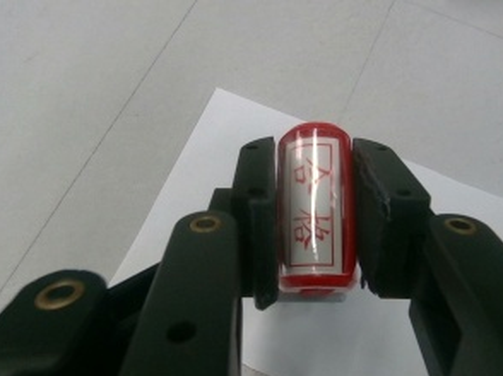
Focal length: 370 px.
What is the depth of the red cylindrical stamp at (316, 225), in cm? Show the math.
Actual size ≈ 4.7 cm
Endpoints: (316, 123), (316, 291)
Size in the image = 291 - 123 = 168 px
Depth = focal length * actual size / size in the image = 370 * 4.7 / 168 = 10.4 cm
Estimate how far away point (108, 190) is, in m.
0.155
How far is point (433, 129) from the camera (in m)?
0.171
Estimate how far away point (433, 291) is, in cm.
7.8
